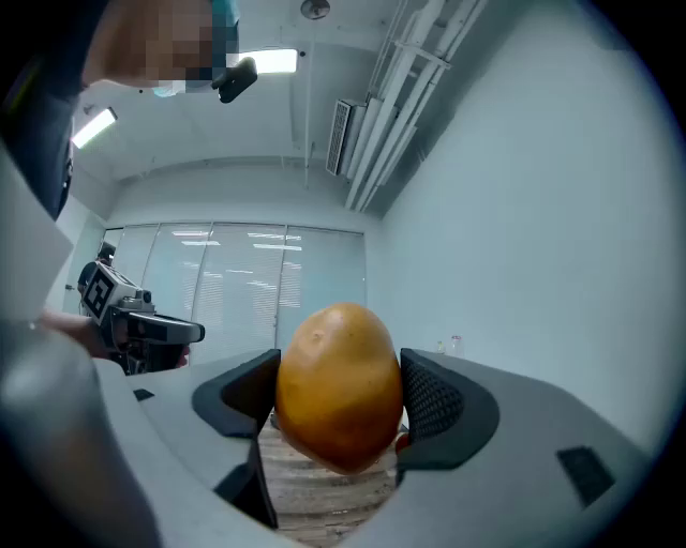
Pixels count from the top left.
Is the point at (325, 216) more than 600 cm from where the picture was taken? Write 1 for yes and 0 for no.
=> 0
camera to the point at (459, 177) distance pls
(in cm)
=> 98.8 cm
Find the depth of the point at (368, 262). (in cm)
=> 225.5 cm
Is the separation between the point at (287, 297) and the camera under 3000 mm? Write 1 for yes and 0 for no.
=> 1
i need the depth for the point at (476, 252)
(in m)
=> 0.875 m
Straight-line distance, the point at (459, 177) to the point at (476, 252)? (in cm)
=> 61.6 cm
